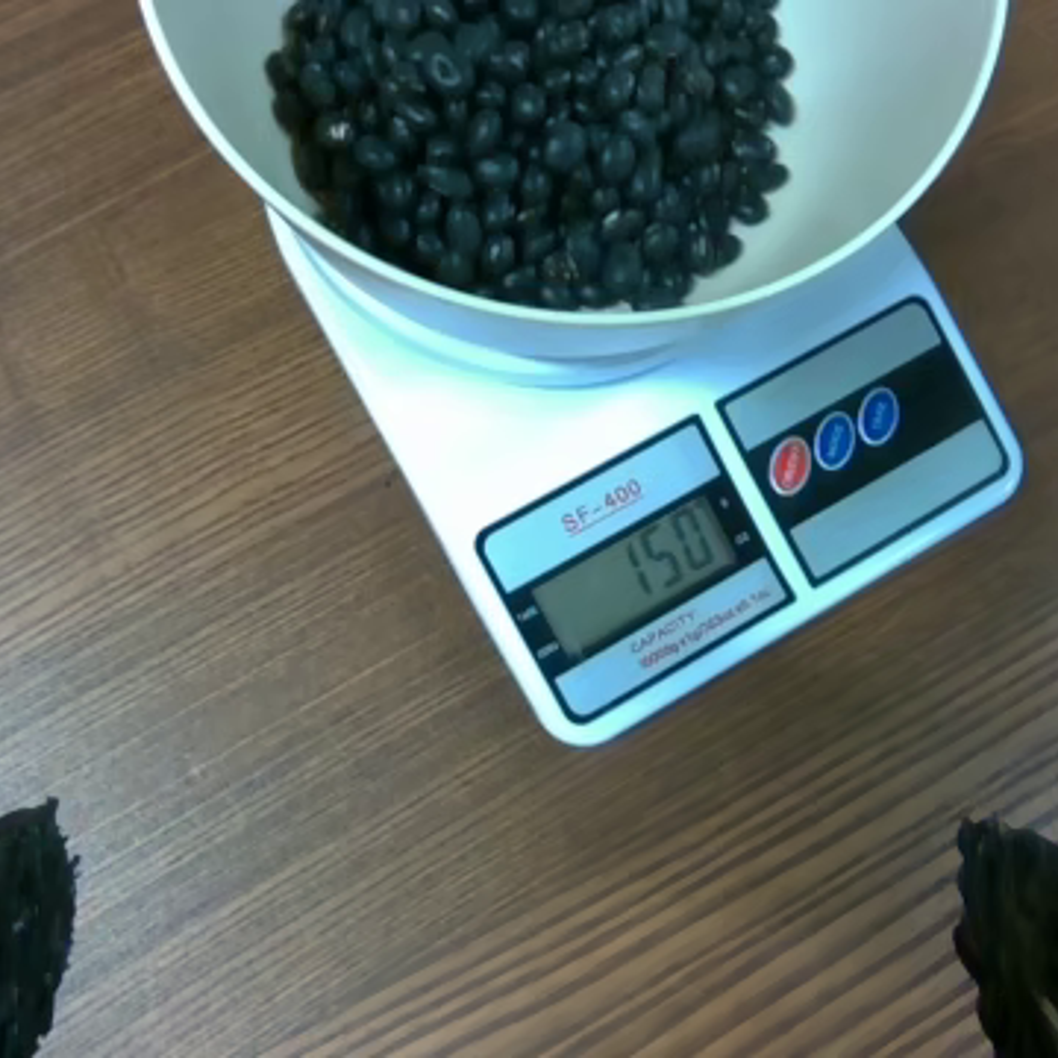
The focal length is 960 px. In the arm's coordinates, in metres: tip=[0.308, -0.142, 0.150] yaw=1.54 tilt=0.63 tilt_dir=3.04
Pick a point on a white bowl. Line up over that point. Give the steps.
White bowl: at (897, 57)
Spot straight below the gripper: (500, 759)
Gap right in the picture ≈ 0.084 m
Gap up in the picture ≈ 0.157 m
Picture right, in the arm's axes = (cos(yaw), sin(yaw)) = (cos(1.54), sin(1.54)) = (0.031, 1.000)
Picture up, in the arm's axes = (-sin(yaw), cos(yaw)) = (-1.000, 0.031)
Move = gap right · picture right + gap up · picture up = 0.084 · (0.031, 1.000) + 0.157 · (-1.000, 0.031) = (-0.154, 0.089) m
Target = tip + move = (0.308, -0.142) + (-0.154, 0.089) = (0.154, -0.053) m
Length of the move = √((-0.154)² + 0.089²) = 0.178 m
Lined up to begin with (within 0.02 m)? 0.178 ≥ 0.02, so no
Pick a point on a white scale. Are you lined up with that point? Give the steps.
White scale: at (668, 504)
Spot straight below the gripper: (500, 759)
Gap right in the picture ≈ 0.042 m
Gap up in the picture ≈ 0.065 m
Picture right, in the arm's axes = (cos(yaw), sin(yaw)) = (cos(1.54), sin(1.54)) = (0.031, 1.000)
Picture up, in the arm's axes = (-sin(yaw), cos(yaw)) = (-1.000, 0.031)
Move = gap right · picture right + gap up · picture up = 0.042 · (0.031, 1.000) + 0.065 · (-1.000, 0.031) = (-0.064, 0.044) m
Target = tip + move = (0.308, -0.142) + (-0.064, 0.044) = (0.244, -0.098) m
Length of the move = √((-0.064)² + 0.044²) = 0.078 m
Lined up (within 0.02 m)? 0.078 ≥ 0.02, so no
